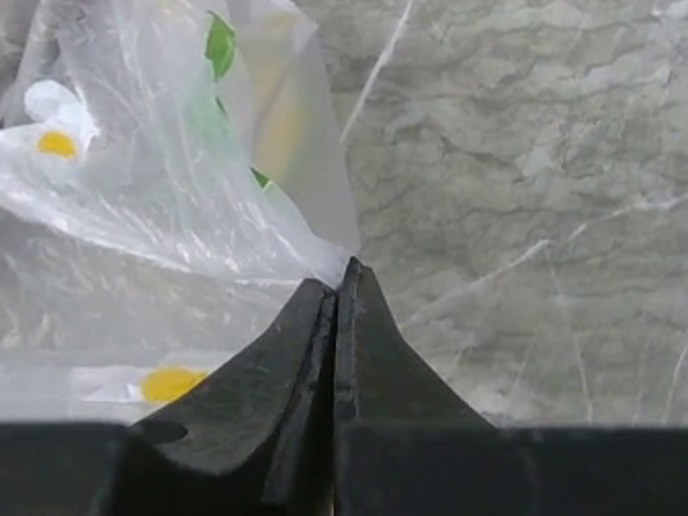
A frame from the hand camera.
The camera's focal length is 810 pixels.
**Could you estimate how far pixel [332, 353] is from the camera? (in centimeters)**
10.8 centimeters

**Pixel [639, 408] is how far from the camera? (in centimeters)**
27.4 centimeters

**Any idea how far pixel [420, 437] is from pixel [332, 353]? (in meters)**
0.074 meters

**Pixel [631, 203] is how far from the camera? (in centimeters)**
28.0 centimeters

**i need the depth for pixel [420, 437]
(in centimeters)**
3.5 centimeters

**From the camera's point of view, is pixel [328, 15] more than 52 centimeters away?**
No

